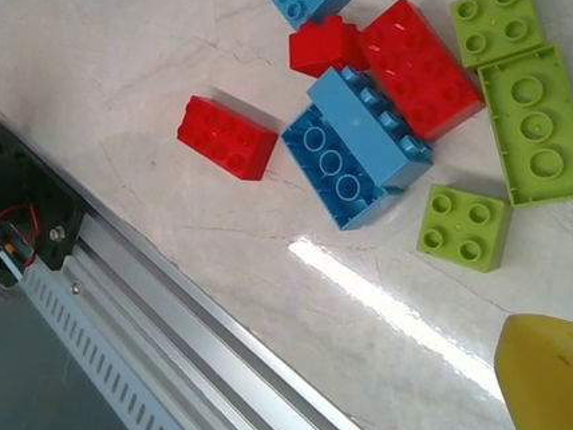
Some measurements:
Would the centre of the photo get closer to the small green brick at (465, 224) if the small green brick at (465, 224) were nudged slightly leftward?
Yes.
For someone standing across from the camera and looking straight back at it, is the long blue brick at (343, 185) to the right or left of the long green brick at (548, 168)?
Right.
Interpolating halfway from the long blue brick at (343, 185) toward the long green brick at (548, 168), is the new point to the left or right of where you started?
Right.
